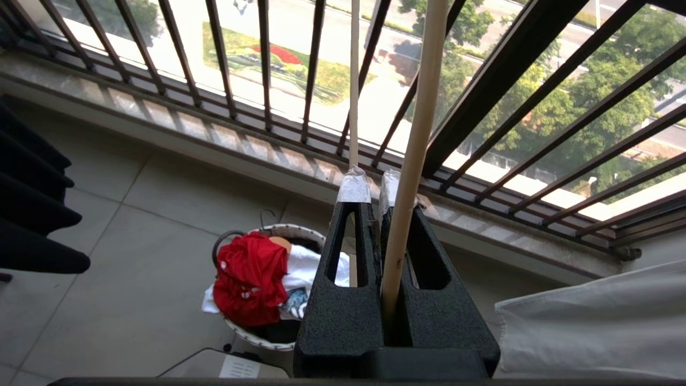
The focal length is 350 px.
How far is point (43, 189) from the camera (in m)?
0.759
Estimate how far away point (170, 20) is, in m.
0.864
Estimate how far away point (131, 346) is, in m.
1.152
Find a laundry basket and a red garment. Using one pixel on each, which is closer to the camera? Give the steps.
Laundry basket: pixel (296, 234), depth ≈ 105.6 cm
Red garment: pixel (251, 259), depth ≈ 89.2 cm
Depths: 89.2 < 105.6
Closer: red garment
